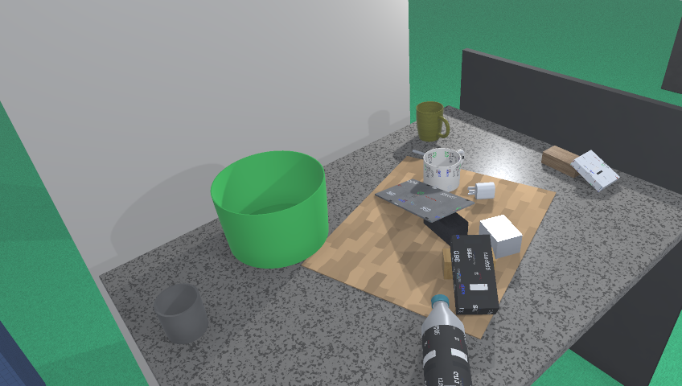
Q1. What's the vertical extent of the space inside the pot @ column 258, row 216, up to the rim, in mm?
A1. ~141 mm

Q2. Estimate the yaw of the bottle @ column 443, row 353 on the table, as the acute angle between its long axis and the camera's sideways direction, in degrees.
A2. ~85°

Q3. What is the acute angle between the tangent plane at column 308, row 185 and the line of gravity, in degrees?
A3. ~3°

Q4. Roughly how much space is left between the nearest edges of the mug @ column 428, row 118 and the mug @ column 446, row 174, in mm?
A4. ~112 mm

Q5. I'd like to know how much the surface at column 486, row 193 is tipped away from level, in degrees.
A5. ~89°

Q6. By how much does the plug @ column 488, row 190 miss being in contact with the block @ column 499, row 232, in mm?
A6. ~111 mm

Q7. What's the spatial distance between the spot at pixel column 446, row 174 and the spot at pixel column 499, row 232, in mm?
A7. ~218 mm

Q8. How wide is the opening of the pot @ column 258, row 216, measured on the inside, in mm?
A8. ~231 mm

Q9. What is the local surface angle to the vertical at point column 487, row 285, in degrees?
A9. ~63°

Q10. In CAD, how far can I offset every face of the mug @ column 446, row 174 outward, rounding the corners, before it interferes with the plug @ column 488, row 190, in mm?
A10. ~39 mm

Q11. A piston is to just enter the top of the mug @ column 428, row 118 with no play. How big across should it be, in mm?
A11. ~70 mm

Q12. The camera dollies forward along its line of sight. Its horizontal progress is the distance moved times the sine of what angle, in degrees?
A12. ~55°

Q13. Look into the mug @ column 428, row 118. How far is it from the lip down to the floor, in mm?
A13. ~82 mm

